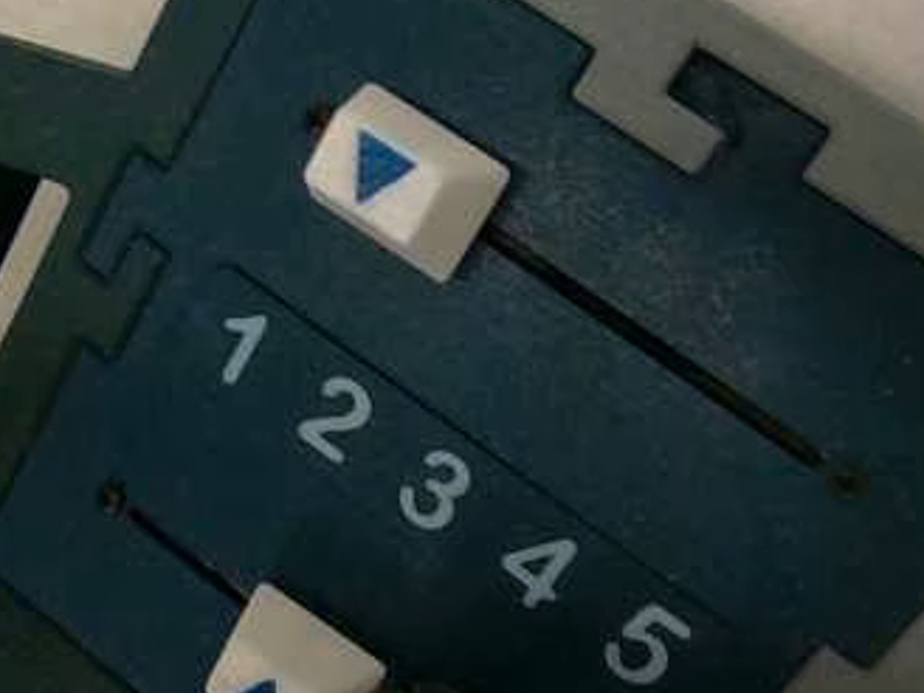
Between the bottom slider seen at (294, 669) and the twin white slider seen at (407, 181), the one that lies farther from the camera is the bottom slider.
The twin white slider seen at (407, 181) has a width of 2 centimetres.
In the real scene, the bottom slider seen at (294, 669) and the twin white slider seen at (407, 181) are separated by 6 centimetres, point to point.
